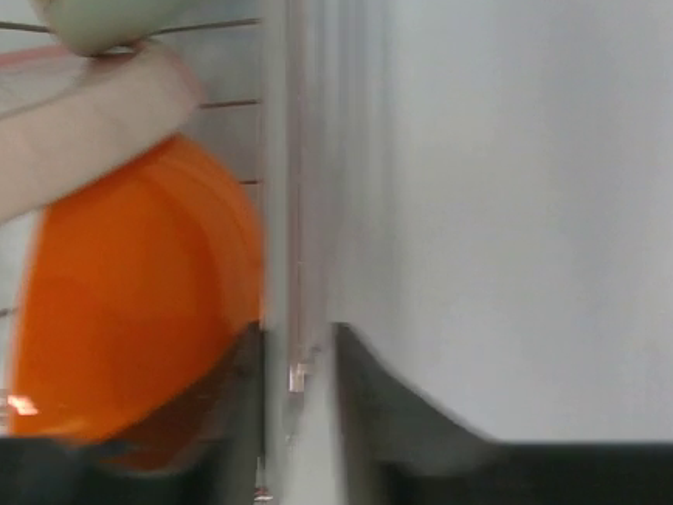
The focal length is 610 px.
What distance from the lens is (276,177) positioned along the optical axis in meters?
0.234

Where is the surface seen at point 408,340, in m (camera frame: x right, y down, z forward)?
(0.027, 0.033, 0.229)

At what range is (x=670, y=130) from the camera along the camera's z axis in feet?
0.680

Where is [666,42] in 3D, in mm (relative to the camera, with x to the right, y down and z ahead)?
(109, -70, 207)

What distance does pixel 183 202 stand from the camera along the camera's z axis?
0.445 ft

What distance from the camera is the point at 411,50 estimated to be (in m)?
0.227

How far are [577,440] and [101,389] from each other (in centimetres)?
17.0

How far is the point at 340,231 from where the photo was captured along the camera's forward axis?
234 mm

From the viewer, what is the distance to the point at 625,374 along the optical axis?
0.695 ft

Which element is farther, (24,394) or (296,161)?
(296,161)

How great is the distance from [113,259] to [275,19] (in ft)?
0.488

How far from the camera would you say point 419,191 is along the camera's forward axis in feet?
0.745

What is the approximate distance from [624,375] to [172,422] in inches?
7.00

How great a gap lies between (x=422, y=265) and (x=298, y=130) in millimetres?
70

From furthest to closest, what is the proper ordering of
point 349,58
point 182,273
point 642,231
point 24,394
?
point 349,58 → point 642,231 → point 182,273 → point 24,394

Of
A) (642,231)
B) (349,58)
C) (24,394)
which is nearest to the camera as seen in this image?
(24,394)

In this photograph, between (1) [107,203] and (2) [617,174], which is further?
(2) [617,174]

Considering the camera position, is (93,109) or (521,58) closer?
(93,109)

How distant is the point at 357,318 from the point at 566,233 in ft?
0.266

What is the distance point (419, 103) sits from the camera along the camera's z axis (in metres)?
0.227

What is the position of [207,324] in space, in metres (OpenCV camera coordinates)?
(-0.028, 0.016, 0.130)

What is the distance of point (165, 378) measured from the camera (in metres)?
0.121

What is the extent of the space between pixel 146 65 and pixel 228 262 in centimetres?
5.3
